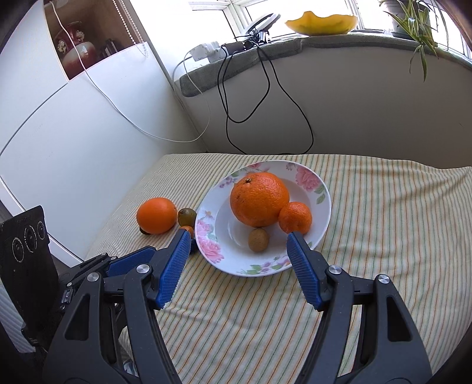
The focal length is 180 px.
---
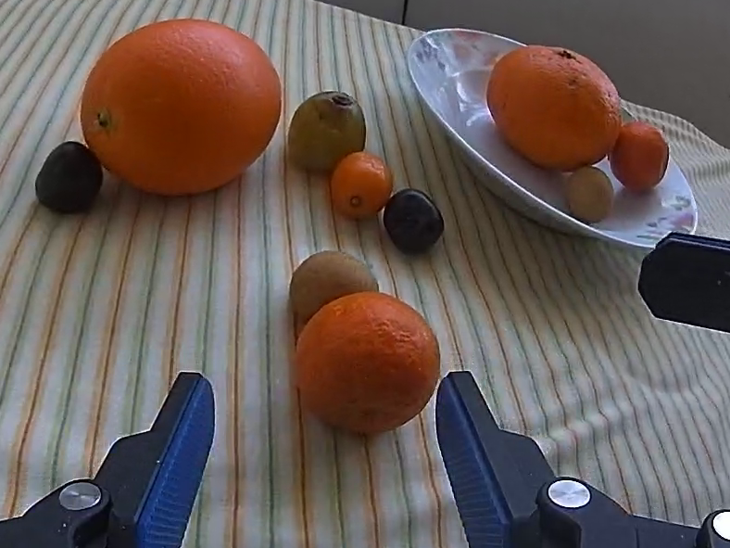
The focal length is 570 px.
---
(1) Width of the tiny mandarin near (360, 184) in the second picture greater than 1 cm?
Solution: Yes
